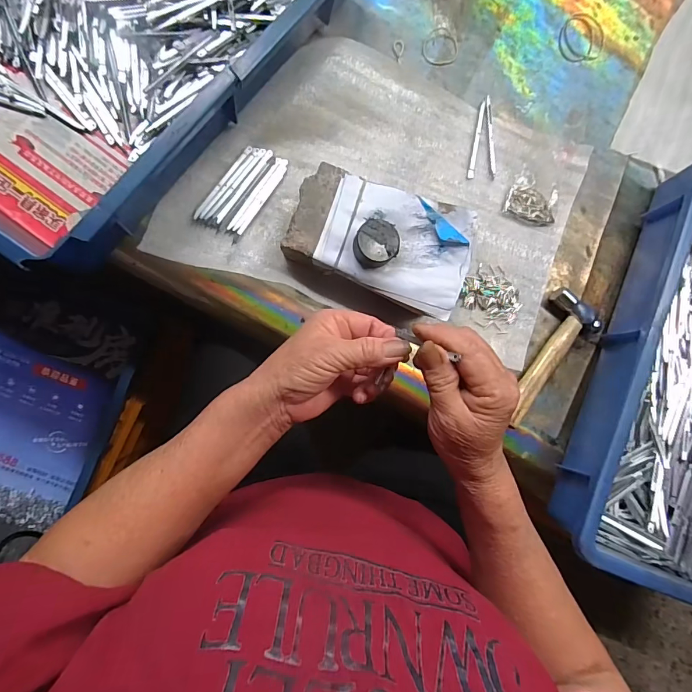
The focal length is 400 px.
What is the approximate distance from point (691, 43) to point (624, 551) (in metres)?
0.578

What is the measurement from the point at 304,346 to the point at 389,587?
6.25 inches

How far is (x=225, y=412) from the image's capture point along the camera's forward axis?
275 millimetres

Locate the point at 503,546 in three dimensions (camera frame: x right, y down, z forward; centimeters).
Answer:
(11.3, 14.4, 28.7)

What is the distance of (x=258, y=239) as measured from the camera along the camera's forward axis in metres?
0.387

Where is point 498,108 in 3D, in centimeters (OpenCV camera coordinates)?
(16.7, -26.1, 43.9)

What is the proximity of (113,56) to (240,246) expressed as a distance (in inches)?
7.67

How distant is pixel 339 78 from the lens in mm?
387

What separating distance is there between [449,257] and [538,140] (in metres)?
0.170

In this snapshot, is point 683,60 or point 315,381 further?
point 683,60

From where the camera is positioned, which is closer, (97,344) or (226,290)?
(226,290)

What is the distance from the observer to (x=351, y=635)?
203 mm

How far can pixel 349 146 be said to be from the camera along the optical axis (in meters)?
0.412

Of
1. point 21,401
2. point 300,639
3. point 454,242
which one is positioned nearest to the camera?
point 300,639

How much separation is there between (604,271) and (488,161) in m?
0.179

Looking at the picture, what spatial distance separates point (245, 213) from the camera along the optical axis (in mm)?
386

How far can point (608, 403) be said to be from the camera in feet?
1.267

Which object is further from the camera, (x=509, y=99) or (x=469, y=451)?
(x=509, y=99)

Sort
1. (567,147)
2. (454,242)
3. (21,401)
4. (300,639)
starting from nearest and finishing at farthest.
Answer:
(300,639) → (454,242) → (567,147) → (21,401)

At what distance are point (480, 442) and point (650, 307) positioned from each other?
25.7 centimetres

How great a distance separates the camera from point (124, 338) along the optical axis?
0.616 meters

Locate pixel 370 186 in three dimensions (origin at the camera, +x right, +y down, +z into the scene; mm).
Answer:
(22, -147, 368)

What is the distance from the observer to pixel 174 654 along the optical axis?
18.3 cm
